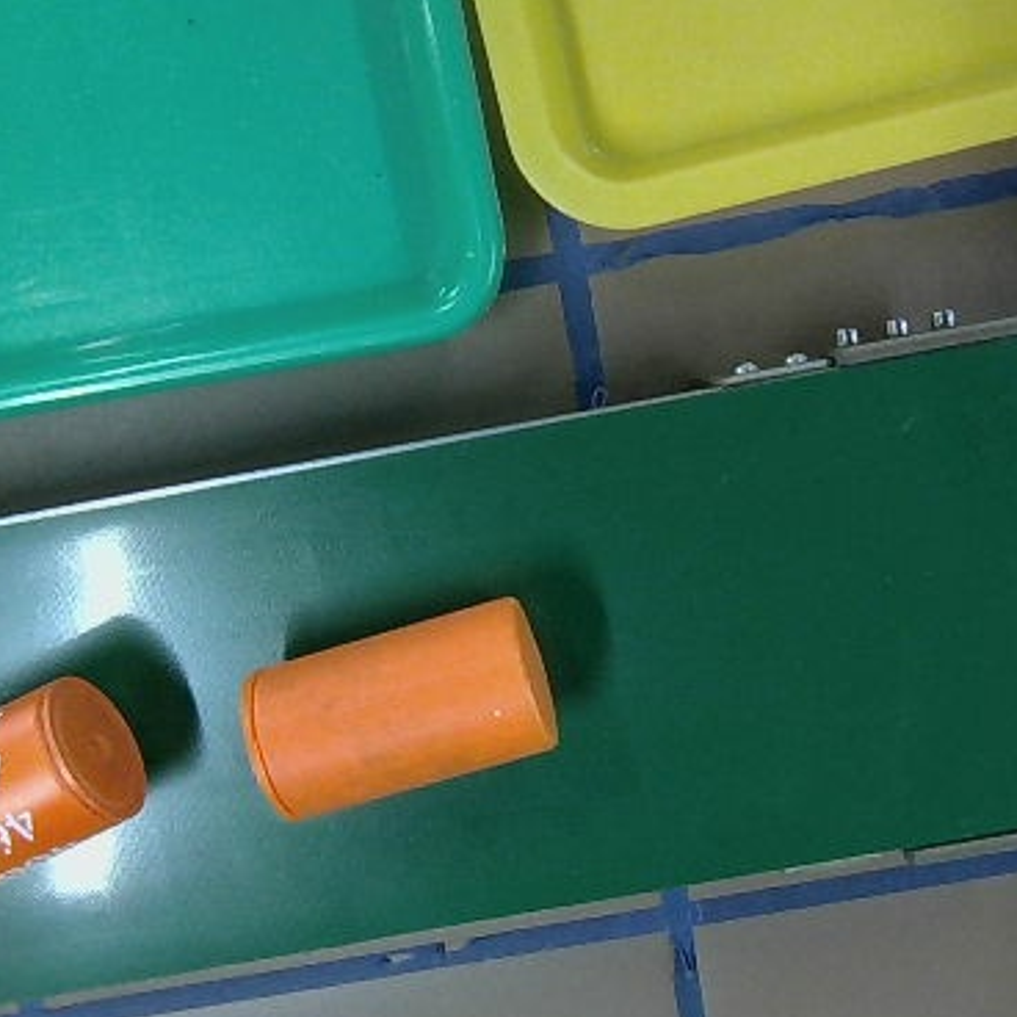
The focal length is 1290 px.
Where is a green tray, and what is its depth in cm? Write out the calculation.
Position in the image: (822, 595)
Edge pixels: (360, 458), (440, 926)
Span in pixels = √((440 - 360)² + (926 - 458)²) = 475 px
Actual span ≈ 14.7 cm
Depth = focal length · actual span / span in pixels = 1290 · 14.7 / 475 = 39.9 cm
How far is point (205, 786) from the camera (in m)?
0.394
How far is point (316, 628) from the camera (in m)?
0.385
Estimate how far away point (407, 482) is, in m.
0.376
